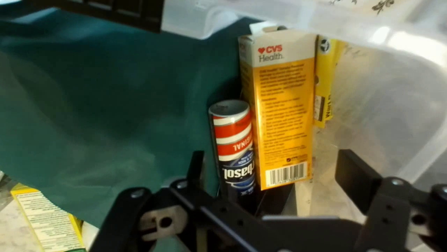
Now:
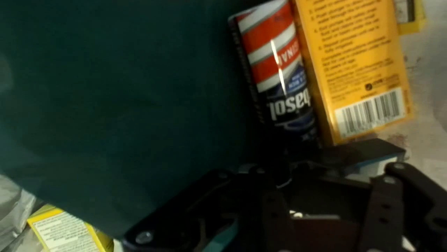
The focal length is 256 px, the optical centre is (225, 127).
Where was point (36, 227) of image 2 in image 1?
[18, 198]
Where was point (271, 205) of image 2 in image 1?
on the gripper
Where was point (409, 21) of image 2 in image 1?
[321, 128]
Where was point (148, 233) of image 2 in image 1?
on the gripper
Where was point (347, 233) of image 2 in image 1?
on the gripper
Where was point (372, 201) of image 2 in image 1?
on the gripper
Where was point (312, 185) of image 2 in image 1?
on the gripper
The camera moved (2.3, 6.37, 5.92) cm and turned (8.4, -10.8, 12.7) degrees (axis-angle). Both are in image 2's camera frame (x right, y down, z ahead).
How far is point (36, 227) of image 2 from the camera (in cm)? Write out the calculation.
Same point in image 1: (18, 198)
Lens distortion: small
Without the rotation = (18, 198) rotated by (-8.4, 10.8, -12.7) degrees = (101, 266)
Disparity in x = 101 - 36 = 65 px
Pixels from centre = 101 - 225 = -124 px
Depth = (focal length × move right - pixels from centre × move ahead) / disparity = (256 × 2.3 - (-124) × 5.92) / 65 = (588.8 - (-734.08)) / 65 = 1322.88 / 65 = 20.4 cm
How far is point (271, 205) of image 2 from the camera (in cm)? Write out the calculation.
Same point in image 1: it moves with the camera, so can't triangulate
Depth by eye ≈ 9.2 cm
